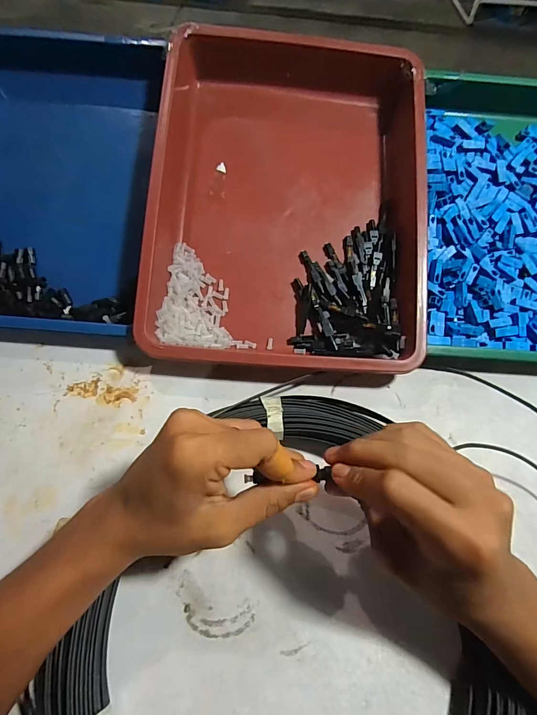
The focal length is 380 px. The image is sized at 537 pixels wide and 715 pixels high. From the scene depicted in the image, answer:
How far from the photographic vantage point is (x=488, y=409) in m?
0.367

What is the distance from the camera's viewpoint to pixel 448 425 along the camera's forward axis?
1.171ft

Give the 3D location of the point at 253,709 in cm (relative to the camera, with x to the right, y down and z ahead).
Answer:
(-0.9, 22.1, 23.6)

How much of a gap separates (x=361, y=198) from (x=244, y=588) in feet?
1.294

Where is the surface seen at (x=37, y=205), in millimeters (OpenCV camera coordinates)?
(-246, -162, 403)

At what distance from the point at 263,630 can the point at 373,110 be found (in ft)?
1.721

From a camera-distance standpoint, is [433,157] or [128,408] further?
[433,157]

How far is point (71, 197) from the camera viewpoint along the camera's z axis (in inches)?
16.11

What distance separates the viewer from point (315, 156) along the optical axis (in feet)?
1.401

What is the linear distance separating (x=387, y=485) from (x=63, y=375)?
0.306 meters

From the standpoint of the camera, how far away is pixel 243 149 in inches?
16.64

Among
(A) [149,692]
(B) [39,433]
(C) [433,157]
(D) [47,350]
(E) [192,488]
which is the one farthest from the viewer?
(C) [433,157]

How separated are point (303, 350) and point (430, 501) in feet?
0.723

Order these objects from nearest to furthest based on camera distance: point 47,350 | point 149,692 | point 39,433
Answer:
1. point 149,692
2. point 39,433
3. point 47,350

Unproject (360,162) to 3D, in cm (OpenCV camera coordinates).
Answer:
(10.5, -22.3, 43.0)

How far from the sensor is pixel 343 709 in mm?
239

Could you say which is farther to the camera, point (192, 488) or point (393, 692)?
point (393, 692)

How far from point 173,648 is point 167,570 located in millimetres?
47

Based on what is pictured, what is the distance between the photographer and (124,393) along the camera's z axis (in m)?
0.350

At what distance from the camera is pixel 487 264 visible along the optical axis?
1.291 feet

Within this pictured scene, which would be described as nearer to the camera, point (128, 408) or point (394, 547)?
point (394, 547)

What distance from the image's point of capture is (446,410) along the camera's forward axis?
0.365m

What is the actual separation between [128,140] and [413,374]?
39.9 centimetres
